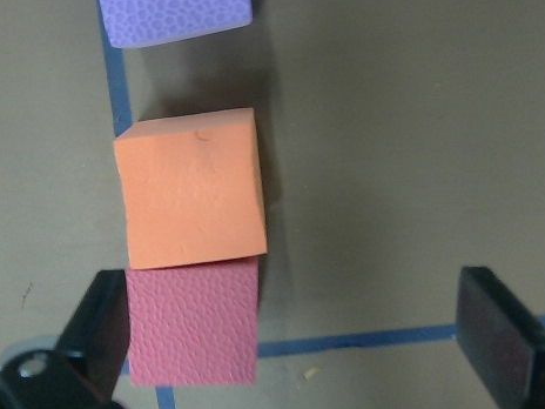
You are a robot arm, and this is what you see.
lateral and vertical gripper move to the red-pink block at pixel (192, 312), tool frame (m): left by 0.04, then down by 0.05
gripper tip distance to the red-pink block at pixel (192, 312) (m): 0.10
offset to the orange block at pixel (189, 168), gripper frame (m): left by 0.04, then up by 0.01, then forward by 0.08
